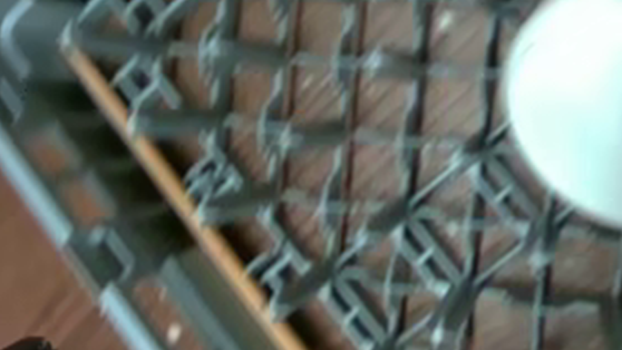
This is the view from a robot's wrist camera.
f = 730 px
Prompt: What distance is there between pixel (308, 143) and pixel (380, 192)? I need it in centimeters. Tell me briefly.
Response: Approximately 4.8 centimetres.

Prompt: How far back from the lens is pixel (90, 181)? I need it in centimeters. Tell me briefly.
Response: 38.0 centimetres from the camera.

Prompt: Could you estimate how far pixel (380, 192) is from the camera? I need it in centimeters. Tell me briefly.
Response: It's 39.6 centimetres away.

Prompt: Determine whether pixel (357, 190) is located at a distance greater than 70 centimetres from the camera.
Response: nope

